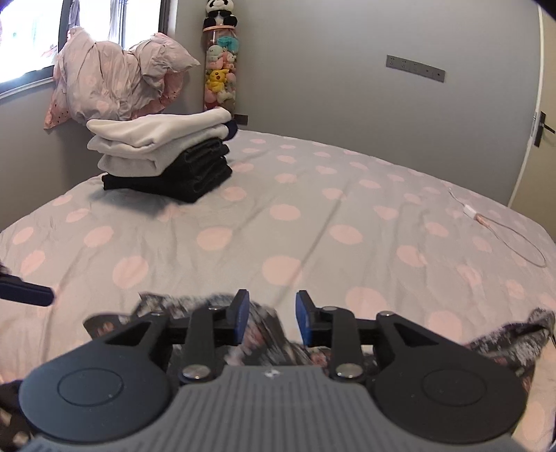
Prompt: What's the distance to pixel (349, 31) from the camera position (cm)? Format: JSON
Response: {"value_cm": 135.5}

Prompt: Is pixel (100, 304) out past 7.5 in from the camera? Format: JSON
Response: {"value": true}

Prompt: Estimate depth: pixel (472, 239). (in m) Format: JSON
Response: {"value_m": 0.547}

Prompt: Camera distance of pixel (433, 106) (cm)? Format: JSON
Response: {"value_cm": 134.5}

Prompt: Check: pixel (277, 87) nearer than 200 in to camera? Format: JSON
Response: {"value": true}

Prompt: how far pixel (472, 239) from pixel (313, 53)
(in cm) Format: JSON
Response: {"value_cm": 168.1}

